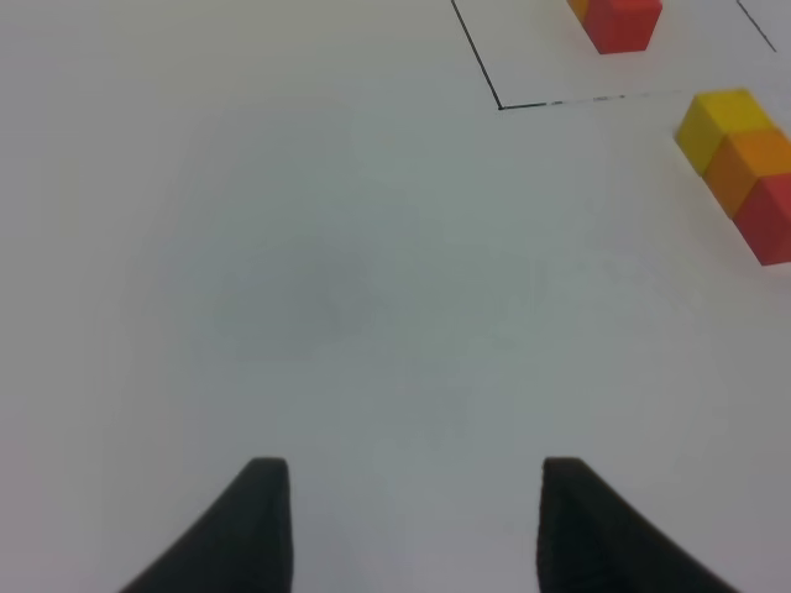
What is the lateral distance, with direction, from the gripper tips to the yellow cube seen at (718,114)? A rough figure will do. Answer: Right 21 centimetres
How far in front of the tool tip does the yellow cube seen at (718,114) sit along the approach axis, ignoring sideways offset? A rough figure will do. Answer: 40 centimetres
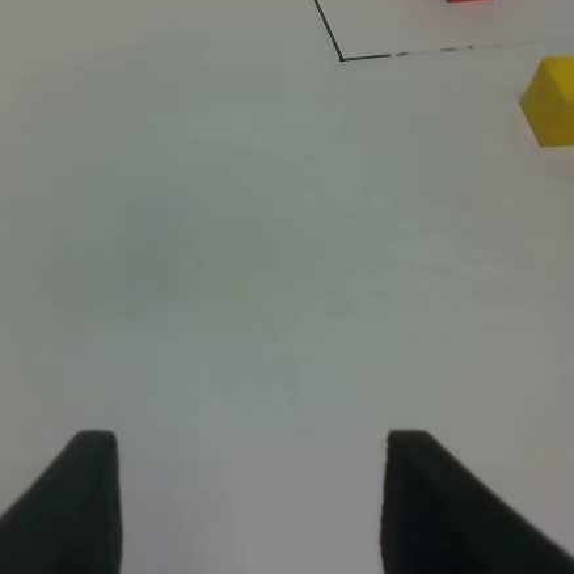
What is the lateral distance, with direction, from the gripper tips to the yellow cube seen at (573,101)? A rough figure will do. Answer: Right 20 centimetres
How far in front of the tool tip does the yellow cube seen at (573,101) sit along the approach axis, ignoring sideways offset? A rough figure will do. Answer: 37 centimetres
